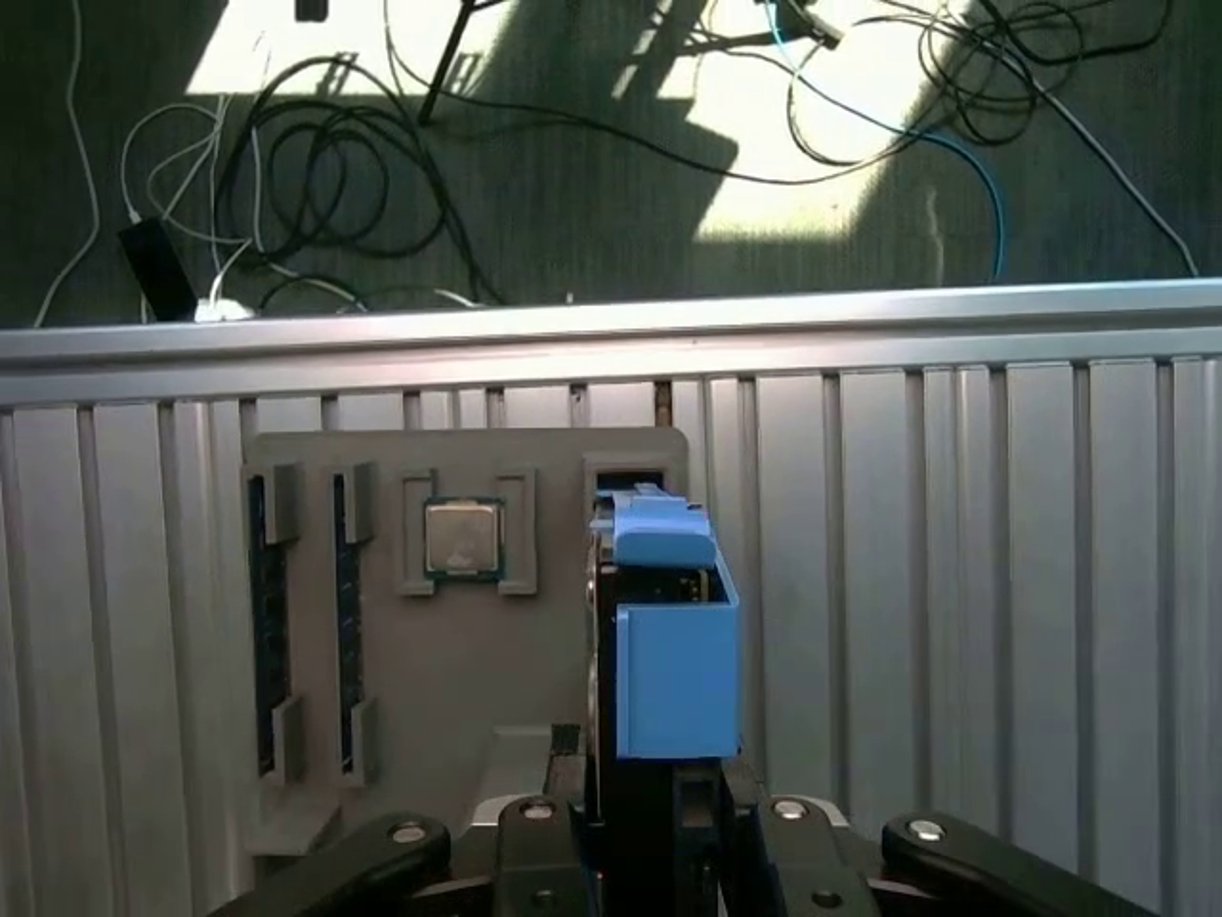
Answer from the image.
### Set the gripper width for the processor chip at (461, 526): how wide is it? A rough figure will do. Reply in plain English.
The span of the processor chip at (461, 526) from edge to edge is 3cm.

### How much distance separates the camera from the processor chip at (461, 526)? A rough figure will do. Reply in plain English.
The distance from the camera to the processor chip at (461, 526) is 34cm.

